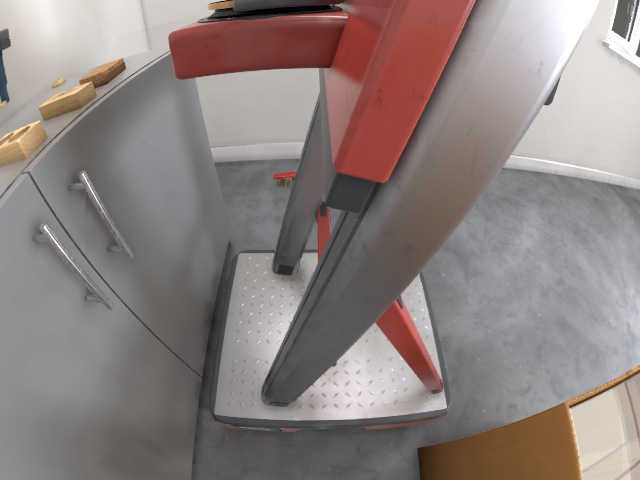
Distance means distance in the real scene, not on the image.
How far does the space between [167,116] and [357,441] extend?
973 millimetres

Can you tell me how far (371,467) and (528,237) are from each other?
124.4cm

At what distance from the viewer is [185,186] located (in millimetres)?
708

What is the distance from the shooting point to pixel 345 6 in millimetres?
220

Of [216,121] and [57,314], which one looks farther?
[216,121]

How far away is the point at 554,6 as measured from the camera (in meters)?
0.08

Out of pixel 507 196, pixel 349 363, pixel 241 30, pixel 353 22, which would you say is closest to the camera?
pixel 353 22

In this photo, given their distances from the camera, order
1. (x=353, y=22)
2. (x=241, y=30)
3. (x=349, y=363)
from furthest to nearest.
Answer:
(x=349, y=363)
(x=241, y=30)
(x=353, y=22)

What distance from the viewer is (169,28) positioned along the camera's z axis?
1.04 meters

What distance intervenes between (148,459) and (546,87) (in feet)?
2.44

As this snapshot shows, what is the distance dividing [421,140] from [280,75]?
4.524 ft

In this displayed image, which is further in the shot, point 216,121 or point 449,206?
point 216,121

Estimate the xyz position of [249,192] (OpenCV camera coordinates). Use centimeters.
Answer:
(-34.7, -23.4, 143.5)

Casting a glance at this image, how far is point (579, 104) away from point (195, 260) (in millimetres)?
2228

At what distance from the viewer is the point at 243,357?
2.305 ft

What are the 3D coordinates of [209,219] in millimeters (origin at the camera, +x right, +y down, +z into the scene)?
(-346, -64, 895)

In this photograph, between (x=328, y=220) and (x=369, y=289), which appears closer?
(x=369, y=289)

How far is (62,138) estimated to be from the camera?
27.7cm

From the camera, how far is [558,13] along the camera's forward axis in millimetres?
78

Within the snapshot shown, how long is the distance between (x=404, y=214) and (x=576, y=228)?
71.47 inches

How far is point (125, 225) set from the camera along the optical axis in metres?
0.45

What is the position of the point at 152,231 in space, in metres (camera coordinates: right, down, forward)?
(-0.342, -0.017, 0.547)

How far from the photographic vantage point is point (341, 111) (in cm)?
15.6
